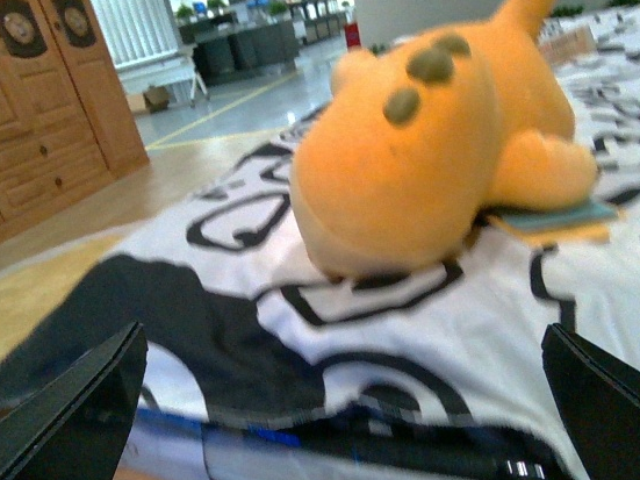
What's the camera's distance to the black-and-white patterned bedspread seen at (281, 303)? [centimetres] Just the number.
25.6
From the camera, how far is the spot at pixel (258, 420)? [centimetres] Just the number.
22.4
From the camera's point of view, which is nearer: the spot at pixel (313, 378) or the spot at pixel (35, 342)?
spot at pixel (313, 378)
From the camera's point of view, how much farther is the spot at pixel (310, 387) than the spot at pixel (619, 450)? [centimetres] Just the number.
14.7
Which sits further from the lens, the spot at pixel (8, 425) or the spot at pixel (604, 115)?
spot at pixel (604, 115)
